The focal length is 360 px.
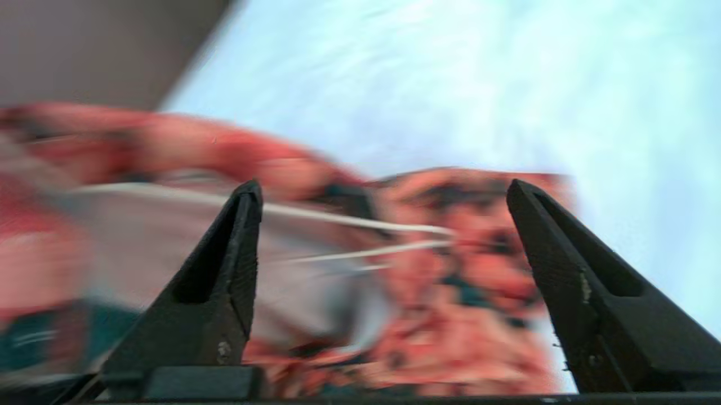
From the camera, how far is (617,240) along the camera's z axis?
0.339m
